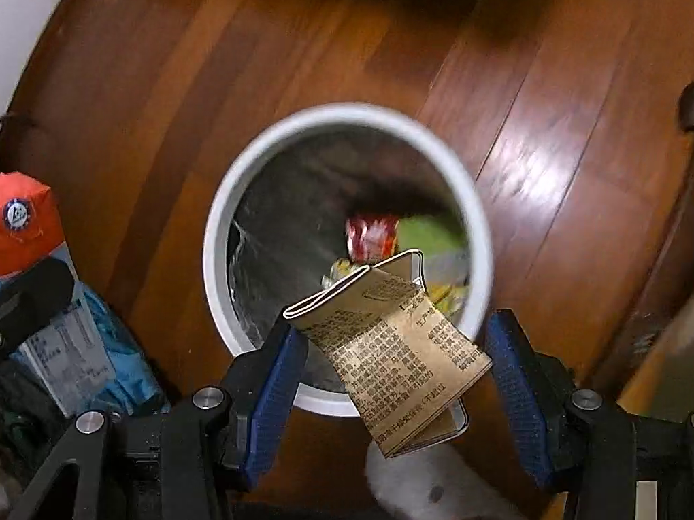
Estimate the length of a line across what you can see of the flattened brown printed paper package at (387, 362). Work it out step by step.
Real size ~ 3.7 cm
Edges: (346, 389), (450, 321)
Size in the image = sqrt((450 - 346)**2 + (389 - 321)**2) = 124 px
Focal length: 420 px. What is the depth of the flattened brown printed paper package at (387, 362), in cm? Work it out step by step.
Distance from the camera = focal length * real size / size in the image = 420 * 3.7 / 124 = 12.5 cm
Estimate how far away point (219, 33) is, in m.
0.767
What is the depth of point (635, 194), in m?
0.500
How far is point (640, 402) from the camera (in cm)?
23.7
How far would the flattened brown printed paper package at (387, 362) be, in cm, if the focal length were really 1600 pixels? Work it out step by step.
Distance from the camera = focal length * real size / size in the image = 1600 * 3.7 / 124 = 47.7 cm
